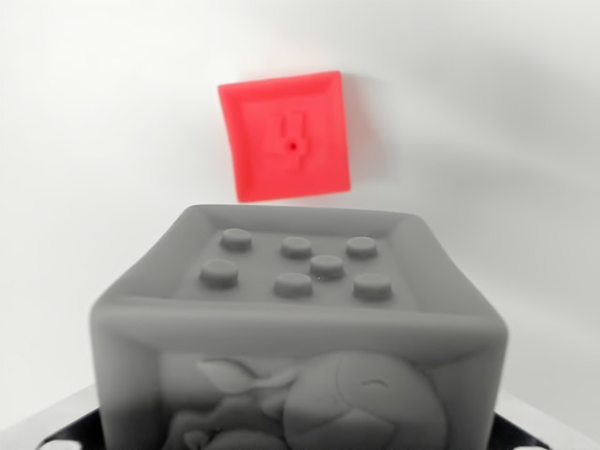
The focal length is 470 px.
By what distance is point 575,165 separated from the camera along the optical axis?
0.270 metres

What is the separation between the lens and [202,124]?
10.46 inches

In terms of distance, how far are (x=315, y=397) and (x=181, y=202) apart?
0.225 metres

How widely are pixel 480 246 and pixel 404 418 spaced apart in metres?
0.232

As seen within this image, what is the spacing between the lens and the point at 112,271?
29.0 centimetres

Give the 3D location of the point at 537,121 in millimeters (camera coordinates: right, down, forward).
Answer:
(127, -58, 263)

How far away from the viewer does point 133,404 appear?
2.91 inches

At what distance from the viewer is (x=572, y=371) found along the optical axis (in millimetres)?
307

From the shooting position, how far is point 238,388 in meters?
0.071

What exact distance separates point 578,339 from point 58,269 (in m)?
0.325

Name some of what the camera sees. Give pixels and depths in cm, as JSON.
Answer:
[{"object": "red cube", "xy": [286, 135], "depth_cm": 21.7}, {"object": "grey cube", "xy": [297, 327], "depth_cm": 6.8}]

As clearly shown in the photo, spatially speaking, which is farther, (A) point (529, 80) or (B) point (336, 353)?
(A) point (529, 80)

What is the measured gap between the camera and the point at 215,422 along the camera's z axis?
0.243 ft

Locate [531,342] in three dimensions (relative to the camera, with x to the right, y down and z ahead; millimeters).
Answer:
(141, 73, 301)

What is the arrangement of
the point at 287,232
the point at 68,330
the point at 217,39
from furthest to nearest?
the point at 68,330 > the point at 217,39 > the point at 287,232

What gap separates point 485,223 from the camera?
280 mm

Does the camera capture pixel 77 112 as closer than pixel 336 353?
No
